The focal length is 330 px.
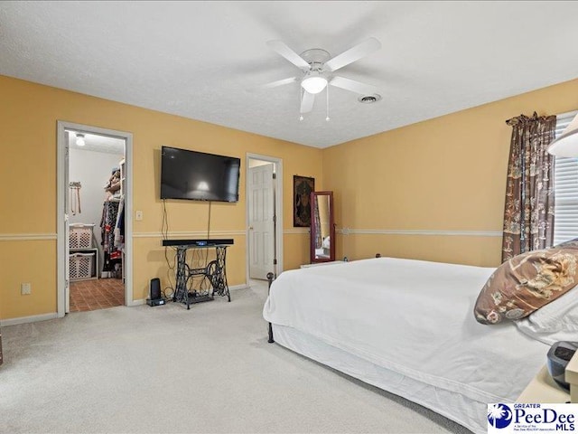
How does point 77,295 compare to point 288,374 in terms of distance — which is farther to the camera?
point 77,295

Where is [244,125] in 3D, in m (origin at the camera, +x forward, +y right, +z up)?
(4.91, -0.67, 1.37)

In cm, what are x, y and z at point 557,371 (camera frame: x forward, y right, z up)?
(92, 76, -43)

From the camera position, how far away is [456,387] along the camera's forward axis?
63.2 inches

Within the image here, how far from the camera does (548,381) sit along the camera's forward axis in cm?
96

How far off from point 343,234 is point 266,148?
2037 mm

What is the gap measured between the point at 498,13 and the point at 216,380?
3.21 metres

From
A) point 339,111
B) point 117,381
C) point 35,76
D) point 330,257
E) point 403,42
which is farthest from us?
point 330,257

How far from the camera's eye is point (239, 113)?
14.4 feet

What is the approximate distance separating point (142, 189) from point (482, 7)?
3.92 metres

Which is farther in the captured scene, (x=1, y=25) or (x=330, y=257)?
(x=330, y=257)

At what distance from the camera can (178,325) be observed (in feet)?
10.9

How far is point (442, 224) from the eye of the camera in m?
4.54

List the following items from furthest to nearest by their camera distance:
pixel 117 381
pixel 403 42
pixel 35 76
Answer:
1. pixel 35 76
2. pixel 403 42
3. pixel 117 381

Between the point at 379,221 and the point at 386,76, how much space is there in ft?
8.36

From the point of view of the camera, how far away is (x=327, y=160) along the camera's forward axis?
20.6 feet

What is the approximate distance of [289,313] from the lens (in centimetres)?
255

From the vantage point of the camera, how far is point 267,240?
5.95m

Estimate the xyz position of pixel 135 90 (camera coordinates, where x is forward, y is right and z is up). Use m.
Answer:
(3.66, -1.70, 1.40)

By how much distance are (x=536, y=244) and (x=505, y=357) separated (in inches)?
103

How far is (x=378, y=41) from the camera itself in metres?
2.53

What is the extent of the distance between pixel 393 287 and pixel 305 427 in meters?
0.93
